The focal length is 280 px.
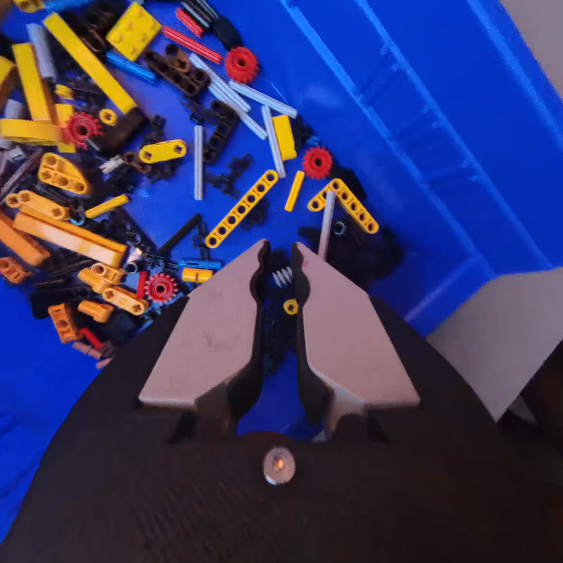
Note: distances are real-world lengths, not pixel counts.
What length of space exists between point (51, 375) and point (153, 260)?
74 mm

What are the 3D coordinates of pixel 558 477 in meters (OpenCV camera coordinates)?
(0.270, 0.190, 0.282)

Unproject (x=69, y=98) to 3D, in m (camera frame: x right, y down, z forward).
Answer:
(-0.111, -0.096, 0.142)

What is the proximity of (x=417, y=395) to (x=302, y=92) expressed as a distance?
0.465 feet

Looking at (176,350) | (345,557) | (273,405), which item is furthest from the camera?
(273,405)

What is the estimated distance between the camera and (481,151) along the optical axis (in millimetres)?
90

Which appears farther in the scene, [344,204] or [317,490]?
[344,204]

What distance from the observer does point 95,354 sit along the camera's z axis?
0.162 meters

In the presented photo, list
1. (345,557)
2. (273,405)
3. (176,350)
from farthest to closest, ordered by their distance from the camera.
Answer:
(273,405) → (176,350) → (345,557)

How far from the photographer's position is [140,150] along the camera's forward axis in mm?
142

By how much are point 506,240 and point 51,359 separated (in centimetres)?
21.8

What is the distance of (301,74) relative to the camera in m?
0.127

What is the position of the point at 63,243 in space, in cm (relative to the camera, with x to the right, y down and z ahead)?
(-11.6, -2.0, 14.8)

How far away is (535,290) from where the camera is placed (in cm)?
19.2

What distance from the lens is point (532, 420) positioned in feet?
0.953

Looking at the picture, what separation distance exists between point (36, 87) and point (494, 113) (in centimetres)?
19.7

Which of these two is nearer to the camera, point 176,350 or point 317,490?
point 317,490

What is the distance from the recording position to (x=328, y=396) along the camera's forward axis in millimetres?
70

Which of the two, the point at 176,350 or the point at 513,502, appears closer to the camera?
the point at 513,502

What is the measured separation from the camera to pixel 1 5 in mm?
130

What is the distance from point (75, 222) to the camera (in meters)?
0.151

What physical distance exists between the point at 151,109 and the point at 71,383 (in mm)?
151
